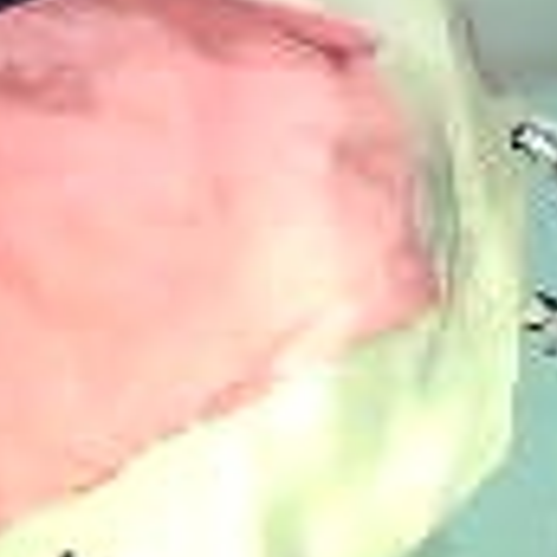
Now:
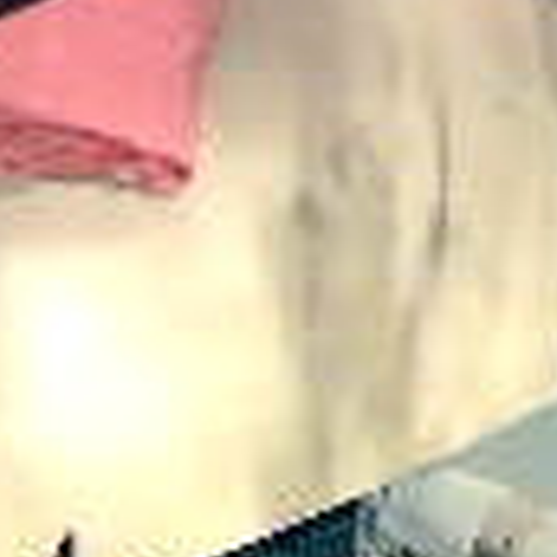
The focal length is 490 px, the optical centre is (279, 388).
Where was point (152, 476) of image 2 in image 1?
out of view
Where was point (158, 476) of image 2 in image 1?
out of view
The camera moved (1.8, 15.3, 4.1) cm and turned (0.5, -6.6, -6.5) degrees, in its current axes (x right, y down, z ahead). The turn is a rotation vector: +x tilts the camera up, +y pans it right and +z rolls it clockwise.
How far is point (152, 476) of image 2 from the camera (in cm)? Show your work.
Match in image 1: out of view, so can't triangulate
Depth by eye: about 28.1 cm
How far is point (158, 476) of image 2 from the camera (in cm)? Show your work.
Match in image 1: out of view, so can't triangulate
Depth by eye: about 28.4 cm
